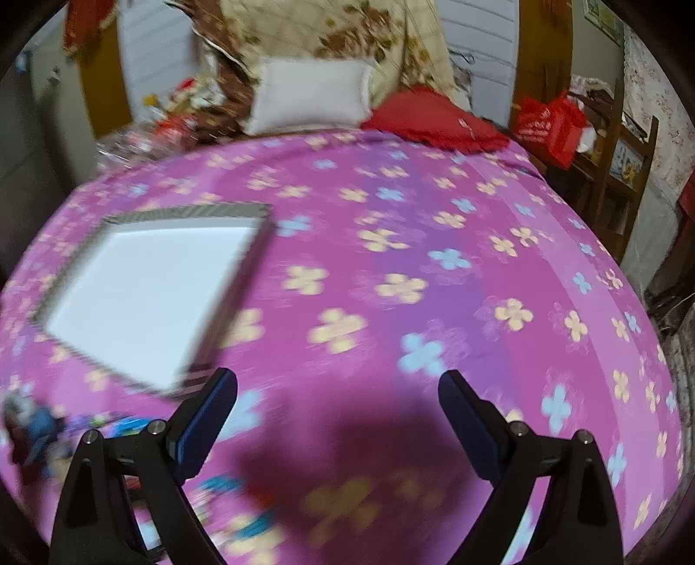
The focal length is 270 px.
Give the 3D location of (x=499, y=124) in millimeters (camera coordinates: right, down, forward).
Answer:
(748, -786, 848)

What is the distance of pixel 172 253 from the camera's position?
0.941ft

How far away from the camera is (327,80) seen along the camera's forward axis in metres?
0.681

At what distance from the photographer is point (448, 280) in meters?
0.245

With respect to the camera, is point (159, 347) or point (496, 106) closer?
point (159, 347)

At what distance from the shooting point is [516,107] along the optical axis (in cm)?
74.6

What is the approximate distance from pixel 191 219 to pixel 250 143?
374 millimetres

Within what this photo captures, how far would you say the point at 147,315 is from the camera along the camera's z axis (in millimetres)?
226

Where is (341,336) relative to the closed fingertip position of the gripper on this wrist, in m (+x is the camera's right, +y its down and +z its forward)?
(0.004, -0.006, 0.080)

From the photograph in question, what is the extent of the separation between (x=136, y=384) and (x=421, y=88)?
3.464ft

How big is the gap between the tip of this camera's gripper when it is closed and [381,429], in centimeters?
6.7

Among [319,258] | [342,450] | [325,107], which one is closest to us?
[342,450]

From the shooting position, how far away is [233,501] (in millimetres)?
126

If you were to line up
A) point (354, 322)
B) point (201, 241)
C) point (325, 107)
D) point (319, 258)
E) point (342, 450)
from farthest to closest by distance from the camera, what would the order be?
point (325, 107), point (201, 241), point (319, 258), point (354, 322), point (342, 450)

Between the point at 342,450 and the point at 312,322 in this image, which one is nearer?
the point at 342,450

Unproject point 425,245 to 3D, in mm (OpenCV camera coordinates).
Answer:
(101, -58, 280)

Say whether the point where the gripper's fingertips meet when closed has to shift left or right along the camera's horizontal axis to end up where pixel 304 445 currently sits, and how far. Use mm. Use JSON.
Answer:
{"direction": "left", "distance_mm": 21}

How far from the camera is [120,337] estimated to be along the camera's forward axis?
20.8 cm

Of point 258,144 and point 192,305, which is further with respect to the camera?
point 258,144

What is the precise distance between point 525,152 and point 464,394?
76.5 cm

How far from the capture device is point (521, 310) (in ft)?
0.714

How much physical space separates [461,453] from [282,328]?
168mm

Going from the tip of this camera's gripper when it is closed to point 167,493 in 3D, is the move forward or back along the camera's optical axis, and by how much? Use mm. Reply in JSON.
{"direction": "back", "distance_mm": 89}

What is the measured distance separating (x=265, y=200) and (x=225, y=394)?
324 mm

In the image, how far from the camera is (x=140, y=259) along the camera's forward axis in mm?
286

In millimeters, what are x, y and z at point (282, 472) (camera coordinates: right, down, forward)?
(-34, 112, 142)

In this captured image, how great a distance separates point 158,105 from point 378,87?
0.965 meters
